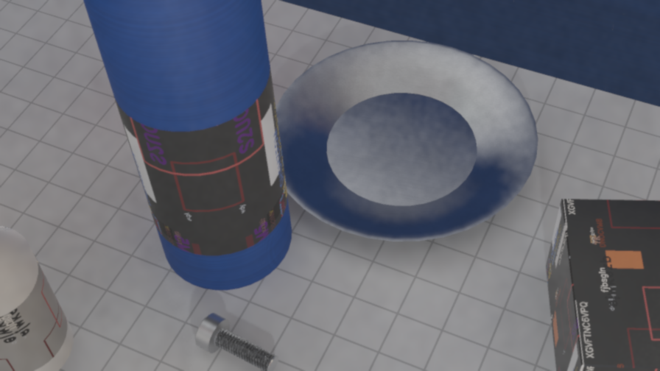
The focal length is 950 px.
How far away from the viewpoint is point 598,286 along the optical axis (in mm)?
523

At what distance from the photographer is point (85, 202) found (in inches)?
26.43

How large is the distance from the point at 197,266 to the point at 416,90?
0.741 ft

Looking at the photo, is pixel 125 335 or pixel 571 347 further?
pixel 125 335

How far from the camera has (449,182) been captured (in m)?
0.662

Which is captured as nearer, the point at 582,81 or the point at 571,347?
the point at 571,347

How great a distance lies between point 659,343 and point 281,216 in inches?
9.36

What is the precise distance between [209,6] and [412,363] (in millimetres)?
259

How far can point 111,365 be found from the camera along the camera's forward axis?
0.589m

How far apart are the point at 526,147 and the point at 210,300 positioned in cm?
24.1

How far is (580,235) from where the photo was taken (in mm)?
545

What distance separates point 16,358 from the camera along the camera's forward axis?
0.557 meters

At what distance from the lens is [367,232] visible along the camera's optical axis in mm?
620

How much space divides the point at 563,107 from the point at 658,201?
6.50 inches

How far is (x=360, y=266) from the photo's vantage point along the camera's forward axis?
0.626 meters

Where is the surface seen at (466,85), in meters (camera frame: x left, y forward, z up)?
(-0.102, 0.709, 0.075)

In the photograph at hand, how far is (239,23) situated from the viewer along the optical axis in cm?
46.4

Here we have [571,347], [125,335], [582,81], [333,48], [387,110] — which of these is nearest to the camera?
[571,347]

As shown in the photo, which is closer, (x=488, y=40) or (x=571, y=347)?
(x=571, y=347)

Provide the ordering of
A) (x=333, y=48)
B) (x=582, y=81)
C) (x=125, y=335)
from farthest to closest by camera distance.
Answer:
(x=582, y=81), (x=333, y=48), (x=125, y=335)

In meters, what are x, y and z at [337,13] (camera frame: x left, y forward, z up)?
(-0.009, 1.115, 0.202)

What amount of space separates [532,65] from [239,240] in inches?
22.12

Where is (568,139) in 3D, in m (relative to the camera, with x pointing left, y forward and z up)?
(-0.172, 0.687, 0.033)
